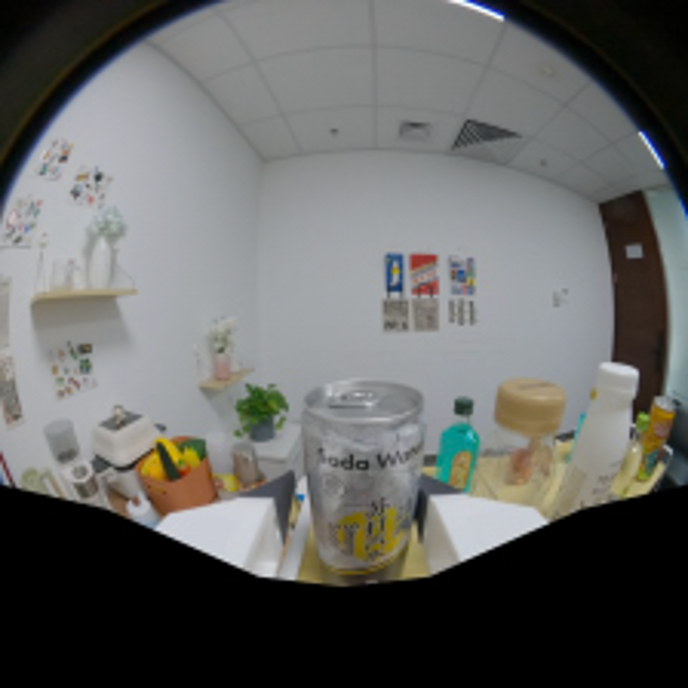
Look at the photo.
Prompt: What's the depth of point x=523, y=388 in this frame? Reply in plain English.
Response: 4.0 inches or so.

Prompt: What's the depth of point x=191, y=281 in this frame? Reply in plain English.
Response: 44.0 inches or so.

Prompt: What's the depth of point x=268, y=459 in this frame? Reply in plain English.
Response: 45.9 inches or so.

Prompt: What's the depth of point x=413, y=382 in this frame? Reply in plain English.
Response: 76.3 inches or so.

Prompt: What's the depth of point x=204, y=431 in this frame? Reply in plain English.
Response: 47.0 inches or so.

Prompt: What's the depth of point x=195, y=305 in this frame? Reply in plain English.
Response: 45.5 inches or so.

Prompt: So how far away from us is point x=259, y=443 in this picture? Reply in plain English.
Response: 50.4 inches from the camera.

Prompt: Give the 3D distance separating point x=259, y=443 and point x=268, y=459. Reply in plain English.
Response: Straight line: 5.6 inches.

